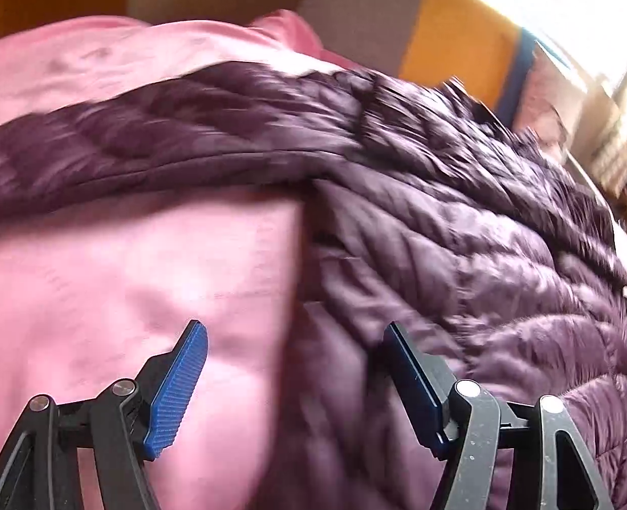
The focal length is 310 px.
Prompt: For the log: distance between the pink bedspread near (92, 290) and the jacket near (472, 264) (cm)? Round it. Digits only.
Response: 20

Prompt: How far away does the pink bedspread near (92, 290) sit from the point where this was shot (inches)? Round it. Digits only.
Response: 5

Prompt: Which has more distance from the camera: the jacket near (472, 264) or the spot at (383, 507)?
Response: jacket near (472, 264)

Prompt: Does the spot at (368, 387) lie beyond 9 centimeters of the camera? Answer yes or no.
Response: yes

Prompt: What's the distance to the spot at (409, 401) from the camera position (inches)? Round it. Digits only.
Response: 4

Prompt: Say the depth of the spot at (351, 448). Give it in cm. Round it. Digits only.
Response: 10

